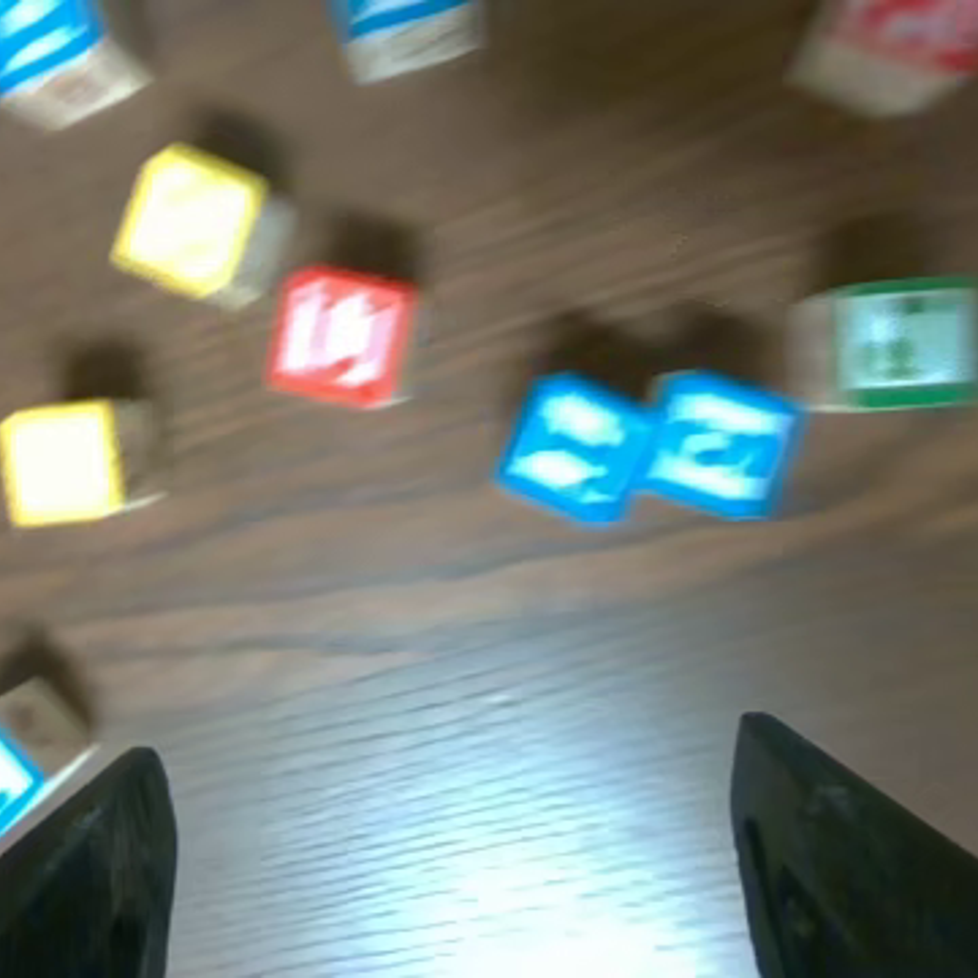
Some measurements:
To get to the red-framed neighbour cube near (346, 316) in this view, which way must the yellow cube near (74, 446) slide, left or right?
right
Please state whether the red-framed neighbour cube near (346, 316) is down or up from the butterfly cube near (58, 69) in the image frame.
down
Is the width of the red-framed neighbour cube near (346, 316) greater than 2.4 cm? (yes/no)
Yes.
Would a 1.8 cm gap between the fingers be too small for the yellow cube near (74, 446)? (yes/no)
Yes.
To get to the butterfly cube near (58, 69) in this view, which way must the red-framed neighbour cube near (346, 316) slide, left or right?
left
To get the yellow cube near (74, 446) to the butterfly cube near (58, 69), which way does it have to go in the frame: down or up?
up
